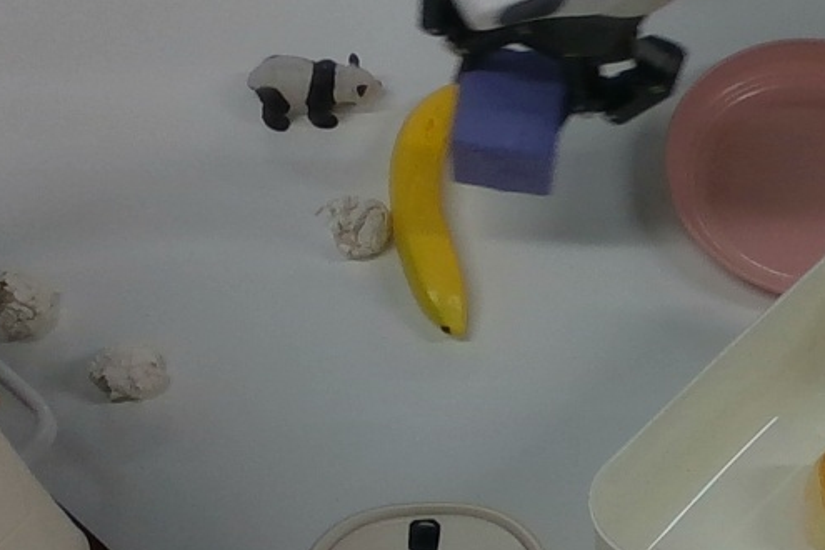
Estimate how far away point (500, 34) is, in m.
0.756
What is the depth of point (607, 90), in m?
0.799
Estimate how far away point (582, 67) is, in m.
0.760
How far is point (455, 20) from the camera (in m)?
0.783
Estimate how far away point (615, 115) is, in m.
0.797
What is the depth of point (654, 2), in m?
0.663
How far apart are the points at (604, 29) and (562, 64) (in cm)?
7.2
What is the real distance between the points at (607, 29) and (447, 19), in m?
0.117
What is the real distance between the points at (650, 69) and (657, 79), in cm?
0.8
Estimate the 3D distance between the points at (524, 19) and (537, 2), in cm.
7.0
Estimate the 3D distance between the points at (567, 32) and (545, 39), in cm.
1.5
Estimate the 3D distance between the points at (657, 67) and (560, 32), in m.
0.076
